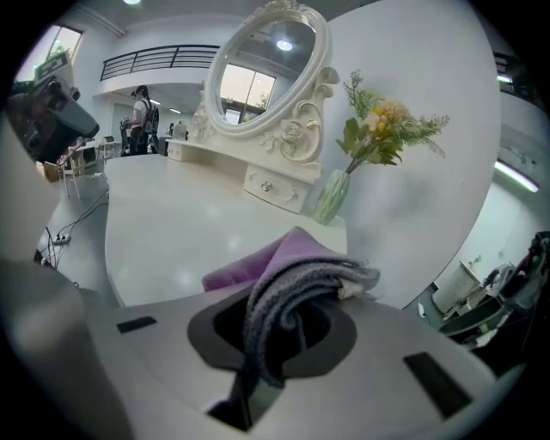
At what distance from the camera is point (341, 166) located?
12.29 inches

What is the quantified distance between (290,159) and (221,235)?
1.010 ft

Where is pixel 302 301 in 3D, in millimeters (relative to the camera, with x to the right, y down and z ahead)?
(16, 49, 67)

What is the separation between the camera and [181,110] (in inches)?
129.24

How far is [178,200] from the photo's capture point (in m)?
0.22

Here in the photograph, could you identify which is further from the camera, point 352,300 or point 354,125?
point 354,125

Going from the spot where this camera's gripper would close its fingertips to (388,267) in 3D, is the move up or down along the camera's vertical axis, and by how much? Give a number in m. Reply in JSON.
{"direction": "down", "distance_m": 0.101}

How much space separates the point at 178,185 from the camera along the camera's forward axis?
0.28 metres

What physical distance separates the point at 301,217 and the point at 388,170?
321 millimetres

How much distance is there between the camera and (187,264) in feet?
0.39

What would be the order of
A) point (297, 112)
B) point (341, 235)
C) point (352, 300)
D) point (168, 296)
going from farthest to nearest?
point (297, 112) > point (341, 235) > point (168, 296) > point (352, 300)

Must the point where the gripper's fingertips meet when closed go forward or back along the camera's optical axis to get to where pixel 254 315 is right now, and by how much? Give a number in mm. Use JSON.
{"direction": "back", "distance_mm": 45}

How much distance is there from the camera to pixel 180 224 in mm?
167

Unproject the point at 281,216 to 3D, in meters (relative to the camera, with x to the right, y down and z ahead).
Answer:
(0.017, -0.003, 0.279)

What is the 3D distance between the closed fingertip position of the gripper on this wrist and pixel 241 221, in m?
0.13

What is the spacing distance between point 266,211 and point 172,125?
3565mm

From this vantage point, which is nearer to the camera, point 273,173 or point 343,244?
point 343,244

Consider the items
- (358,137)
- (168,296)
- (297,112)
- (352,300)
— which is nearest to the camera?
(352,300)

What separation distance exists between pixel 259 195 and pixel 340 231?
0.22 m

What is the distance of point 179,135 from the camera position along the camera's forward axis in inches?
18.66

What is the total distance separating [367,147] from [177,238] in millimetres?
349

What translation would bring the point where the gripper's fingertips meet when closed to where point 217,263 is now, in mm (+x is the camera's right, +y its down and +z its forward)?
(-55, -2, 27)

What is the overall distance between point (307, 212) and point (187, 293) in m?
0.30

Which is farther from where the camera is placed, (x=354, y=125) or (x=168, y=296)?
(x=354, y=125)

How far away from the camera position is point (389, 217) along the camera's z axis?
0.31 meters

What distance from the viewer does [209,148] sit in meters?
0.38

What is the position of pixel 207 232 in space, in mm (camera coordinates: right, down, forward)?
(-94, 21, 172)
